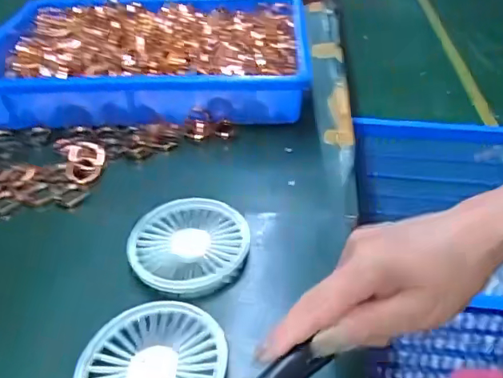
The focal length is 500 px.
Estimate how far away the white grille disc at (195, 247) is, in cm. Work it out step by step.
Edges: (125, 246), (250, 246)
Physical span ≈ 9.8 cm
Apparent span = 250 − 125 = 125 px
Depth = focal length × physical span / apparent span = 500 × 9.8 / 125 = 39.2 cm
